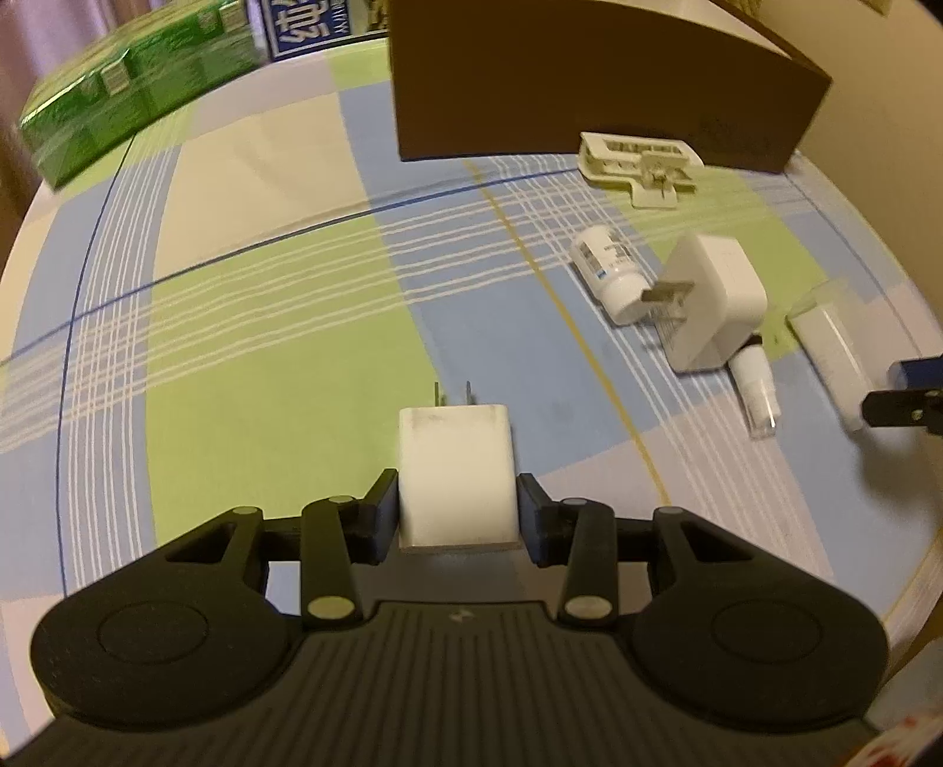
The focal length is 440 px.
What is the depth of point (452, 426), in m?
0.137
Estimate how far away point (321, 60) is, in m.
0.326
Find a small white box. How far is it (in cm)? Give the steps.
Position in the image: (457, 456)
Edge pixels: (453, 406), (459, 547)
Apparent span = √((459 − 453)² + (547 − 406)²) = 141 px
Physical span ≈ 4.4 cm
Distance from the camera = focal length × physical span / apparent span = 440 × 4.4 / 141 = 13.7 cm
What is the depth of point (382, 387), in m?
0.177
